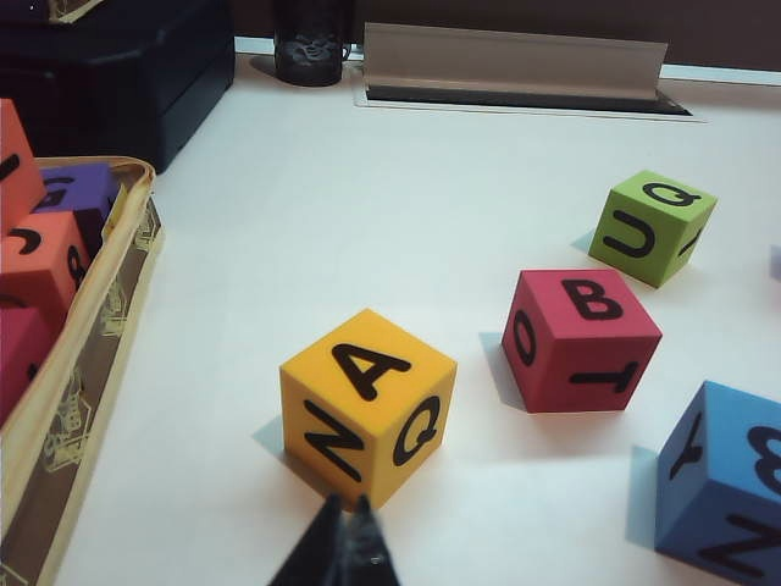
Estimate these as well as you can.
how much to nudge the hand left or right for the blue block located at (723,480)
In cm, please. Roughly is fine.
12cm to the right or so.

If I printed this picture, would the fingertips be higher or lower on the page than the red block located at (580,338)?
In the picture, the fingertips appear lower than the red block located at (580,338).

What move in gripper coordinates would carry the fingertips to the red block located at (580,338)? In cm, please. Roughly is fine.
Using the gripper's own axes, the move from the fingertips to the red block located at (580,338) is 9cm to the right, 5cm down and 14cm forward.

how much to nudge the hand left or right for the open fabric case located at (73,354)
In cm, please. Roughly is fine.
11cm to the left or so.

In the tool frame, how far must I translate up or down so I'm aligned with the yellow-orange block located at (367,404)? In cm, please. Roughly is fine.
The gripper should go 5cm down.

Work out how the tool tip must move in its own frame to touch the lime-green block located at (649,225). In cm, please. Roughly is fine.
Shift 16cm to the right, 5cm down and 26cm forward.

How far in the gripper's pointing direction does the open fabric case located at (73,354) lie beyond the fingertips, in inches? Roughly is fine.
Something like 4in.

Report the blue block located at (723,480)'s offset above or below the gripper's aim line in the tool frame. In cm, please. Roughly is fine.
The TCP, moving up or down in the gripper frame to center on the blue block located at (723,480), needs to go 7cm down.

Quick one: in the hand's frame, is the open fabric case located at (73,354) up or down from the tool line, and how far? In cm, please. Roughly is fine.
Go 4cm down.

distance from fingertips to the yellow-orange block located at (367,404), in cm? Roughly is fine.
10cm.

